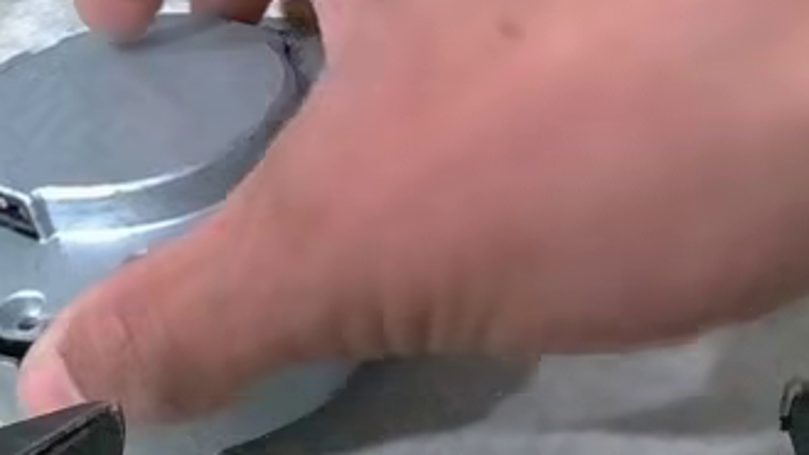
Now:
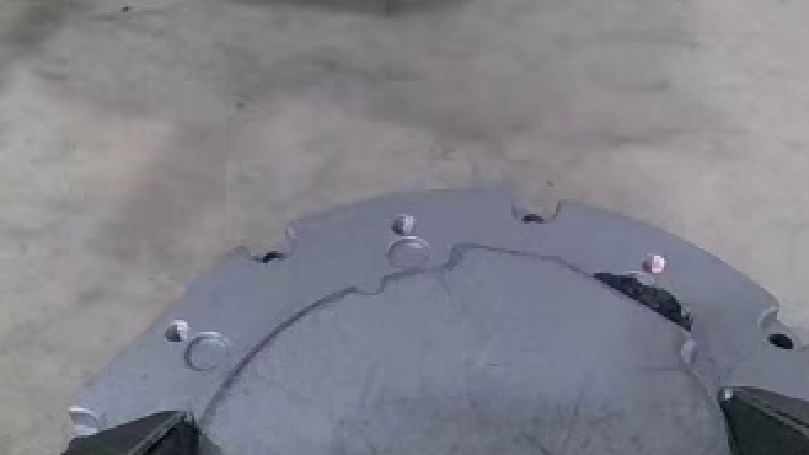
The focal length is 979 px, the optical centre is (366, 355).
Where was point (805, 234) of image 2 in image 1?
hidden
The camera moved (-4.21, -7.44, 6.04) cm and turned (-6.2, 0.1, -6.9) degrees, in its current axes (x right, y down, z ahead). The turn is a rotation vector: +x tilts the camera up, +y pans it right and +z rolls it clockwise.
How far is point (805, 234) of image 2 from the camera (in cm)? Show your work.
In image 1: hidden, so can't triangulate
Estimated depth ≈ 15.7 cm
